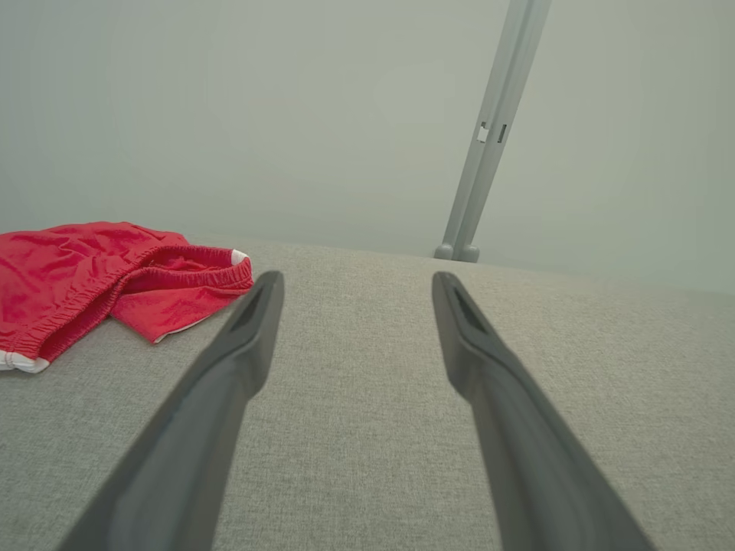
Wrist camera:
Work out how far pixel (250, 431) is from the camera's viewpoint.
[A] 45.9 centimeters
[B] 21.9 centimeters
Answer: [B] 21.9 centimeters
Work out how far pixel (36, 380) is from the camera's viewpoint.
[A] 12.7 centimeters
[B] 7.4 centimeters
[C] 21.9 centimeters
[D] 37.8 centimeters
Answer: [C] 21.9 centimeters
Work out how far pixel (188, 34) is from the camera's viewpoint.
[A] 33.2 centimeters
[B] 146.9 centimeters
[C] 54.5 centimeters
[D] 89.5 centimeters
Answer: [C] 54.5 centimeters
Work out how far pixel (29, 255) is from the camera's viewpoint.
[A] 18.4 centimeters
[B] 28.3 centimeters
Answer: [B] 28.3 centimeters
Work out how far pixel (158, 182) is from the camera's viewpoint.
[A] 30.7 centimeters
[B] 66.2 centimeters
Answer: [B] 66.2 centimeters
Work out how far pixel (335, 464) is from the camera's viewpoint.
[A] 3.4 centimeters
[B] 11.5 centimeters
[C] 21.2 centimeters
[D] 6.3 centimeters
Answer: [C] 21.2 centimeters
